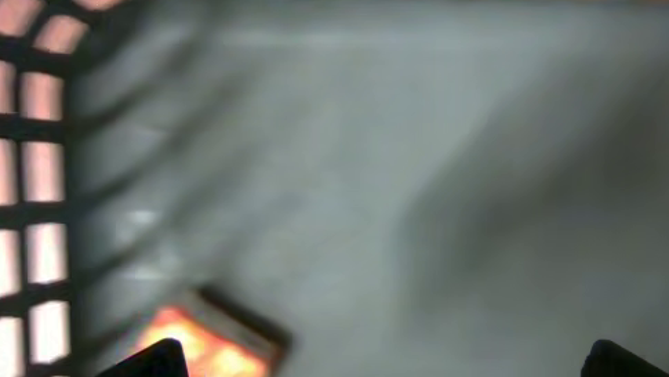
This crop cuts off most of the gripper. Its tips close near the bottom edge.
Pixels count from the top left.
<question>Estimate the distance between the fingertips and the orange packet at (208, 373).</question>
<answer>5.2 in.</answer>
